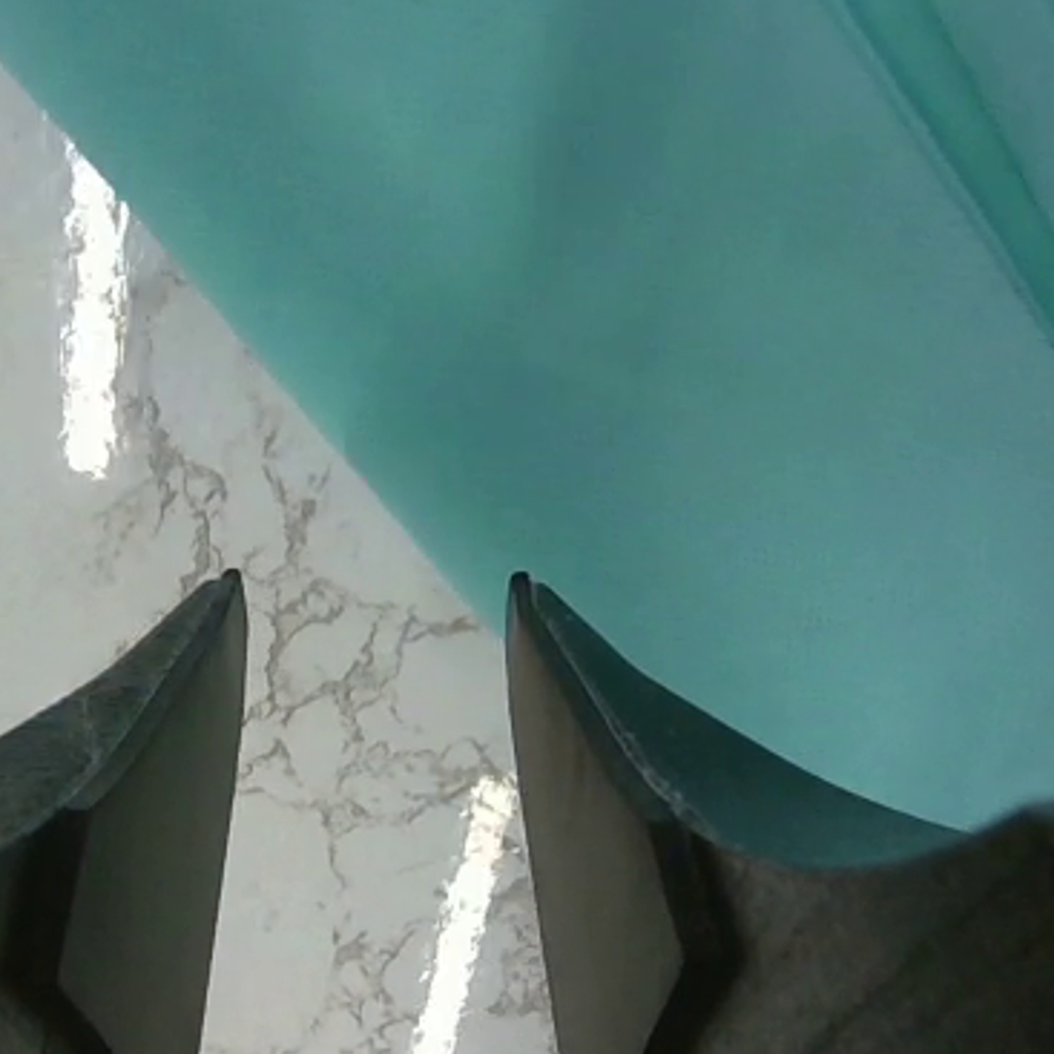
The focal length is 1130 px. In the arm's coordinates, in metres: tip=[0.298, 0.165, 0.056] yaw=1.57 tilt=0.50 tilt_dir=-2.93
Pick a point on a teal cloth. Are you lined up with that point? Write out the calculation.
Teal cloth: at (745, 179)
Going straight down, the gripper lands at: (403, 480)
Gap right in the image ≈ 0.050 m
Gap up in the image ≈ 0.052 m
Image right, in the arm's axes = (cos(yaw), sin(yaw)) = (cos(1.57), sin(1.57)) = (0.001, 1.000)
Image up, in the arm's axes = (-sin(yaw), cos(yaw)) = (-1.000, 0.001)
Move = gap right · image right + gap up · image up = 0.050 · (0.001, 1.000) + 0.052 · (-1.000, 0.001) = (-0.052, 0.050) m
Goal = tip + move = (0.298, 0.165) + (-0.052, 0.050) = (0.246, 0.215) m
Distance to move = √((-0.052)² + 0.050²) = 0.072 m
Lined up (within 0.02 m)? 0.072 ≥ 0.02, so no
